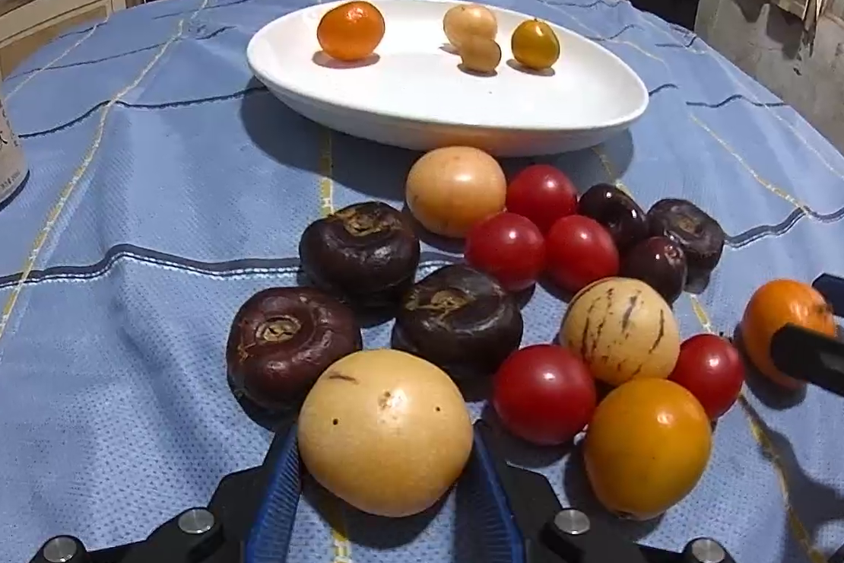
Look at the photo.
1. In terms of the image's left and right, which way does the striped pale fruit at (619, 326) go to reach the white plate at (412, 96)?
left
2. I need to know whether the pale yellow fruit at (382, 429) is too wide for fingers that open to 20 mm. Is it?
yes
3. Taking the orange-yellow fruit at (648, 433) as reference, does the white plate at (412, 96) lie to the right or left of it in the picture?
left
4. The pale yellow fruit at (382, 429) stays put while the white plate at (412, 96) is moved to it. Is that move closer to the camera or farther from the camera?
closer
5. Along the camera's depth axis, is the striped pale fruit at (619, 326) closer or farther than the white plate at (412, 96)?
closer
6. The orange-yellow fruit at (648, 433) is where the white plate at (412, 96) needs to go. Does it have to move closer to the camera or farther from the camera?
closer
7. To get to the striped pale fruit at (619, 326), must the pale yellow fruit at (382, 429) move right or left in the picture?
right
